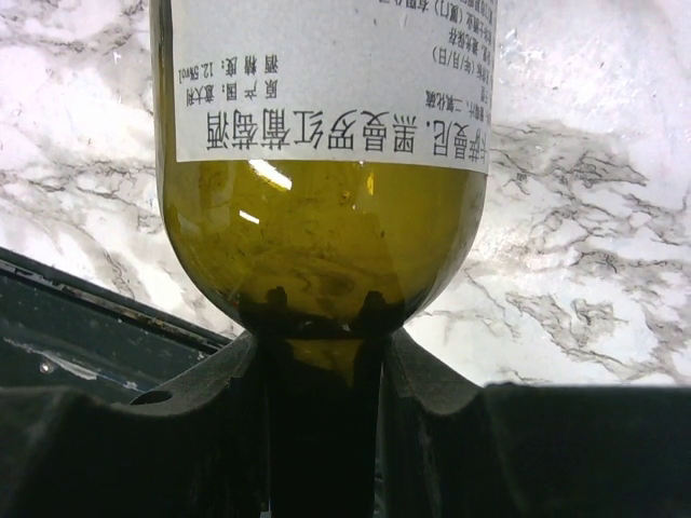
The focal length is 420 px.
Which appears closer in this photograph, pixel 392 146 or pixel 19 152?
pixel 392 146

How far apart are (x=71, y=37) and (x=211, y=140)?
0.851ft

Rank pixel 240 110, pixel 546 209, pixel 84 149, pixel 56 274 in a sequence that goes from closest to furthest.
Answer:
pixel 240 110 → pixel 546 209 → pixel 84 149 → pixel 56 274

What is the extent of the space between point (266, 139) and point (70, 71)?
0.891 feet

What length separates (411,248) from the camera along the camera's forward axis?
0.094m

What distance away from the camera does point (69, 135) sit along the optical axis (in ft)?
0.956

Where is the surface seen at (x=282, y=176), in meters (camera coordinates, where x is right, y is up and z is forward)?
(-0.013, 0.017, 0.085)

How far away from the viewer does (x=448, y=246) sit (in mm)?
101

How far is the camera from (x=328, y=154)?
8.5 centimetres

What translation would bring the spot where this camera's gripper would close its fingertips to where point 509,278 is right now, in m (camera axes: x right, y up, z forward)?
(0.109, 0.009, 0.122)

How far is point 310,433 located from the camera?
4.44 inches

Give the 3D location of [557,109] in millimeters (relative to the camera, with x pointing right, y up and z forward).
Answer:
(115, 84, 230)

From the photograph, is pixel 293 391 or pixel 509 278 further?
pixel 509 278

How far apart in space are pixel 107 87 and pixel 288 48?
0.253m

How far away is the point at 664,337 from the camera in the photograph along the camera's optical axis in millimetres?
266

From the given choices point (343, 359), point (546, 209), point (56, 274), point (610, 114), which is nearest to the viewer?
point (343, 359)

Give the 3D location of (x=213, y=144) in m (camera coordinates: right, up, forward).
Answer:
(-0.028, 0.025, 0.088)

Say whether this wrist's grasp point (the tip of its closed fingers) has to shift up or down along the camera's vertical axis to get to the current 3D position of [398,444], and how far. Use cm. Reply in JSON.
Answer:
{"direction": "down", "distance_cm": 1.8}

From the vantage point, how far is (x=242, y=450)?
0.277 feet

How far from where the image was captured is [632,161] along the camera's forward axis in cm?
23.3

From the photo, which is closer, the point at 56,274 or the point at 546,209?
the point at 546,209

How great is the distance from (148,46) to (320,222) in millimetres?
242

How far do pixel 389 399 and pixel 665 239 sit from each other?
230 millimetres

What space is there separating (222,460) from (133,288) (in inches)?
11.70

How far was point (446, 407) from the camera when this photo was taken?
0.065m

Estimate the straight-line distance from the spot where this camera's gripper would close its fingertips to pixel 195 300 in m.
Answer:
0.206

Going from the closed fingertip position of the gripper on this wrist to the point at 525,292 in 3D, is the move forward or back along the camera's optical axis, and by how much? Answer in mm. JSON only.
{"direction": "forward", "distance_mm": 123}
